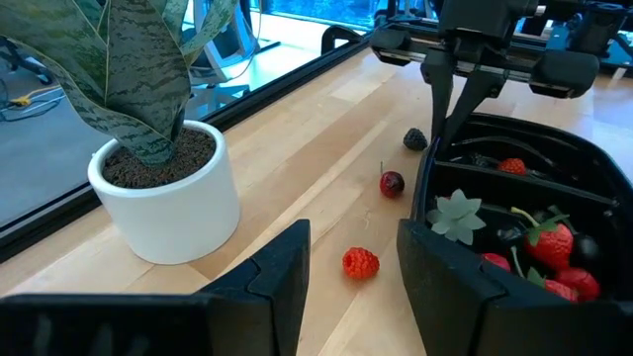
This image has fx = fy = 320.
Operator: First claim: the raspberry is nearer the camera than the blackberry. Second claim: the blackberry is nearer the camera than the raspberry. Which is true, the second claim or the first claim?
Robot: the first claim
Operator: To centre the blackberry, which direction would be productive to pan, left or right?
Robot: right
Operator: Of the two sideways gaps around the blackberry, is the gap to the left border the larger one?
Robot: yes
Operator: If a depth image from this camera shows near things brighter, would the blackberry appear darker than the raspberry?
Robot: yes
